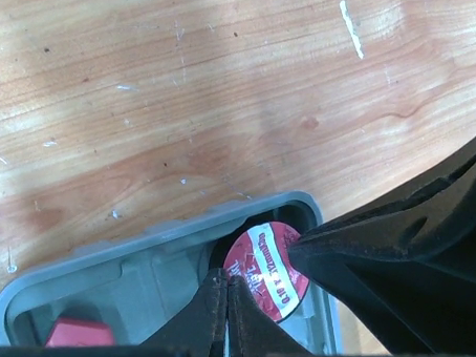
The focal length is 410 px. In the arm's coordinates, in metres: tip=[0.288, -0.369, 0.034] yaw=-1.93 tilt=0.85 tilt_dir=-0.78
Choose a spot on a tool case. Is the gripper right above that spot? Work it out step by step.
Tool case: pixel (4, 310)
Where the gripper would land: (202, 269)
Error right in the image ≈ -0.072 m
Error up in the image ≈ -0.001 m
Image right, in the arm's axes = (cos(yaw), sin(yaw)) = (cos(-1.93), sin(-1.93)) = (-0.352, -0.936)
Image up, in the arm's axes = (-sin(yaw), cos(yaw)) = (0.936, -0.352)
Move = error right × image right + error up × image up = -0.072 × (-0.352, -0.936) + (-0.001) × (0.936, -0.352) = (0.024, 0.068) m
New position = tip + move = (0.288, -0.369) + (0.024, 0.068) = (0.312, -0.301) m
Length of the move = √(0.024² + 0.068²) = 0.072 m
Lined up (within 0.02 m)? 0.072 ≥ 0.02, so no
